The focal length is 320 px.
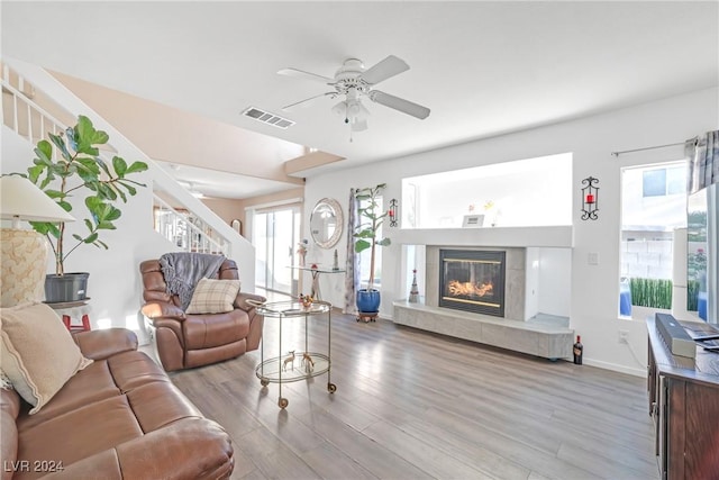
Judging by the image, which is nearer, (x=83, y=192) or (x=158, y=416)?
(x=158, y=416)

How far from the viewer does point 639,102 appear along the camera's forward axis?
3029 mm

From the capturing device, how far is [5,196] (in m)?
1.85

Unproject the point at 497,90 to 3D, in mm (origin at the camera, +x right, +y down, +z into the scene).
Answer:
(1202, -1305, 2789)

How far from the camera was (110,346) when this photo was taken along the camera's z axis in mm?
2102

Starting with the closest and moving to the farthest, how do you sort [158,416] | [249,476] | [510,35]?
[158,416]
[249,476]
[510,35]

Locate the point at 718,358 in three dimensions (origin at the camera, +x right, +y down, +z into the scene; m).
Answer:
(1.76, 0.58, 1.57)

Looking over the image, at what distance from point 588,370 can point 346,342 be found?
256 centimetres

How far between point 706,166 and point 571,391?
219cm

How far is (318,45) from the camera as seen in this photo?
2176 millimetres

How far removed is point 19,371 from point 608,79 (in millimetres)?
4124

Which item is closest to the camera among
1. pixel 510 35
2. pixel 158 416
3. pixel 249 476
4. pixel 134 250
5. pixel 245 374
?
pixel 158 416

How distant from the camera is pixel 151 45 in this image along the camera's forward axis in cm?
221

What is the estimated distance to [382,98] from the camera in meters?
2.34

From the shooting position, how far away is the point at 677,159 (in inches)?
114

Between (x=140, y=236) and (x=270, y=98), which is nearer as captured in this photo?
(x=270, y=98)

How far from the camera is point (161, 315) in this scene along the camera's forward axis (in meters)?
2.93

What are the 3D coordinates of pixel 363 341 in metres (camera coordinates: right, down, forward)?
(0.05, 1.28, 4.04)

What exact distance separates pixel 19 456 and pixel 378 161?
4960mm

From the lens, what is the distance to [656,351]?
1.67m

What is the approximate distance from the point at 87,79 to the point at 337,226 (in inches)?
158

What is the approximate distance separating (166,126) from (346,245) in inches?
137
